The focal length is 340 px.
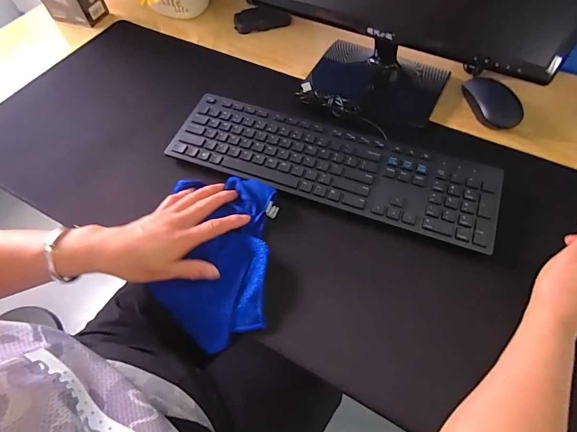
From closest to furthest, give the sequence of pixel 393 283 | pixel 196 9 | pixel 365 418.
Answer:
1. pixel 393 283
2. pixel 196 9
3. pixel 365 418

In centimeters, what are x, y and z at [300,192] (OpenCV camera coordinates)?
(1.6, -3.1, 43.6)

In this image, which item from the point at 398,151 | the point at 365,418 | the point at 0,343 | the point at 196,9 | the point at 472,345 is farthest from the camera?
the point at 365,418

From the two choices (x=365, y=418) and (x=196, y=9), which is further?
(x=365, y=418)

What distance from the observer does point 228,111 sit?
0.51 m

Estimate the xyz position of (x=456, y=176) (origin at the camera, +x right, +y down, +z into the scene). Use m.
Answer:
(0.214, -0.050, 0.429)

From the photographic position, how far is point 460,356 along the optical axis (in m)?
0.34

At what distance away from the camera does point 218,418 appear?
1.562ft

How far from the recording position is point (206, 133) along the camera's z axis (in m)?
0.49

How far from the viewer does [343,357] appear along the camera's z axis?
1.168ft

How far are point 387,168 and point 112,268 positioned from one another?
13.66 inches

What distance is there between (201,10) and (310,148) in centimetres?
44.0

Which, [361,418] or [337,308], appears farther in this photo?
[361,418]

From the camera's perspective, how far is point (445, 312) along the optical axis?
14.22 inches

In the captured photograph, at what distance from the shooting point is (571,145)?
48.6 cm

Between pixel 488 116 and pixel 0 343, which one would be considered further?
pixel 488 116

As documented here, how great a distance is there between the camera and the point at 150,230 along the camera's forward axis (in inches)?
14.67

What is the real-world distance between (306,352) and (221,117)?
1.138ft

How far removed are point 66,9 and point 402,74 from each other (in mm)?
657

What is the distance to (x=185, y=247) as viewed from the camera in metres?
0.38

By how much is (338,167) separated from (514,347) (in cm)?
27.2

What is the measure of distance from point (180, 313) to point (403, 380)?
24.4 centimetres

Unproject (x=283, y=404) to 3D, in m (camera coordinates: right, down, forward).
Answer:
(-0.008, 0.275, 0.492)
